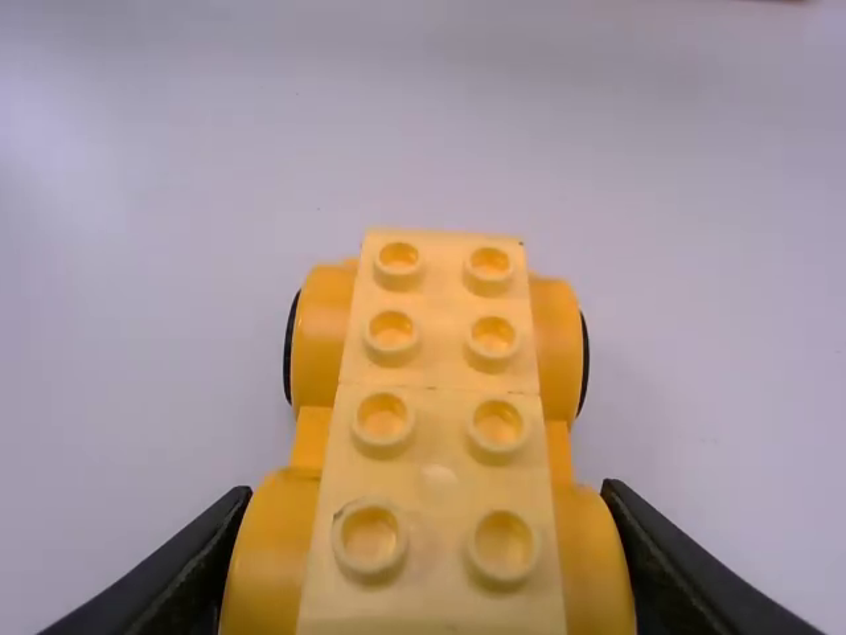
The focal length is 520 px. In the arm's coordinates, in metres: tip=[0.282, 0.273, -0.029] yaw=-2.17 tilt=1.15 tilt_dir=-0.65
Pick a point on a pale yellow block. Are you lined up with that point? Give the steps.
Pale yellow block: at (439, 483)
Going straight down, the gripper lands at: (428, 513)
Gap right in the image: about -0.002 m
Gap up in the image: about -0.005 m, ignoring height (the point only appears above the landing spot because of the viewpoint)
Image right, in the arm's axes = (cos(yaw), sin(yaw)) = (cos(-2.17), sin(-2.17)) = (-0.564, -0.826)
Image up, in the arm's axes = (-sin(yaw), cos(yaw)) = (0.826, -0.564)
Move = gap right * image right + gap up * image up = -0.002 * (-0.564, -0.826) + (-0.005) * (0.826, -0.564) = (-0.003, 0.004) m
Target = tip + move = (0.282, 0.273) + (-0.003, 0.004) = (0.279, 0.277) m
Length of the move = sqrt((-0.003)^2 + 0.004^2) = 0.005 m
Lined up (within 0.02 m)? 0.005 < 0.02, so yes
